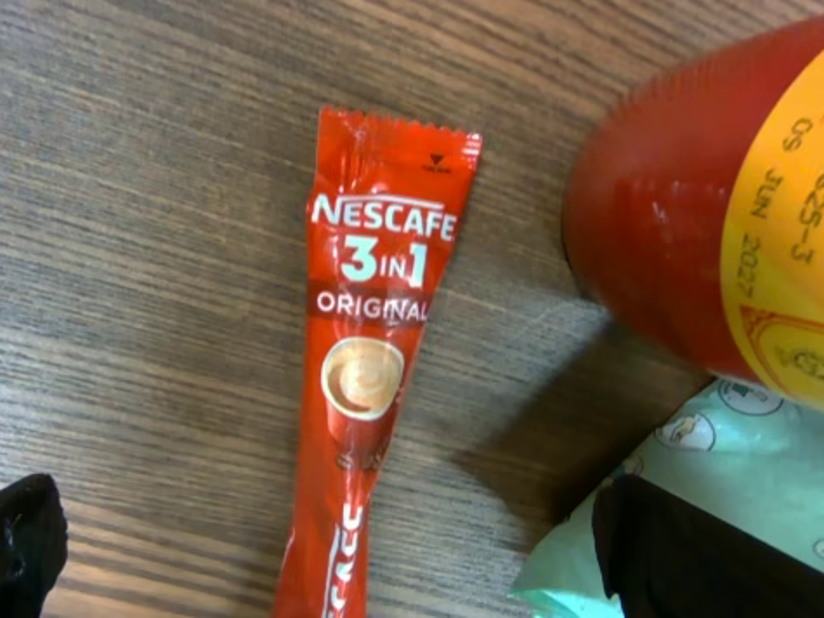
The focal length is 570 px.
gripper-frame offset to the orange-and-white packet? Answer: right by 1.2 centimetres, up by 4.9 centimetres and forward by 3.6 centimetres
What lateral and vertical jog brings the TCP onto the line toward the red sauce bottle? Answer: right by 5.2 centimetres and up by 5.6 centimetres
